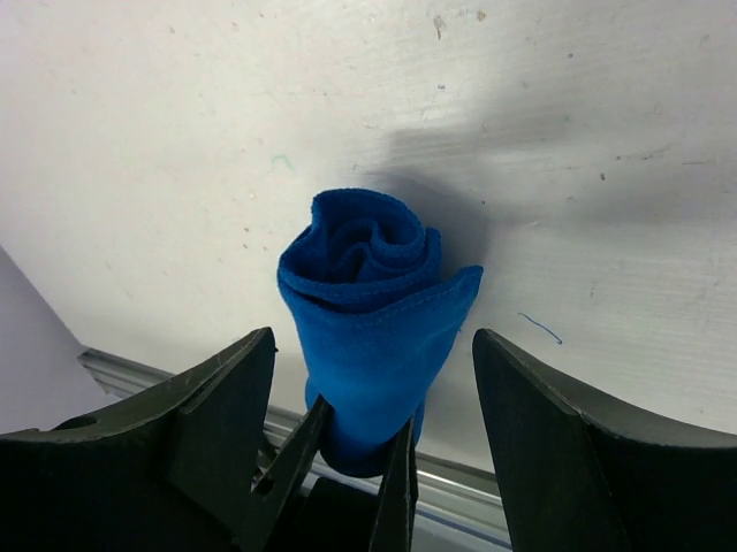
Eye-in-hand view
1. Need the closer of the point at (189, 361) and the point at (260, 35) to the camera.
The point at (260, 35).
2. Need the closer of the point at (389, 243) and the point at (233, 201) to the camera.
The point at (389, 243).
3. Need the closer of the point at (530, 100) and the point at (197, 219) to the camera.
The point at (530, 100).
4. Please report the distance between the lens and the point at (83, 94). [cm]
28.2 centimetres.
